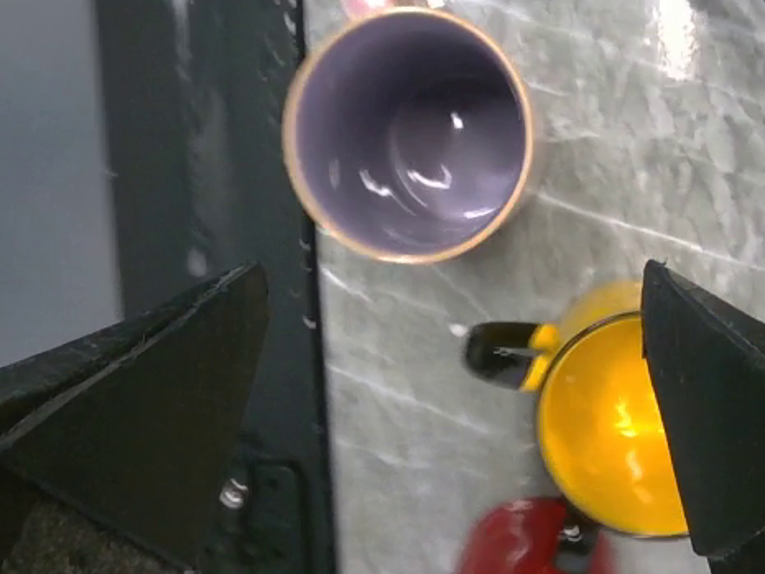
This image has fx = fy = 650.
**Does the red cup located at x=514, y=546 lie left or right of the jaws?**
right

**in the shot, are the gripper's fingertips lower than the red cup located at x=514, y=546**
no

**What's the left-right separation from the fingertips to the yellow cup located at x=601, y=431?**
right by 0.066 meters

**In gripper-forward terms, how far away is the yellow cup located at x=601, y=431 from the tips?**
approx. 0.030 meters

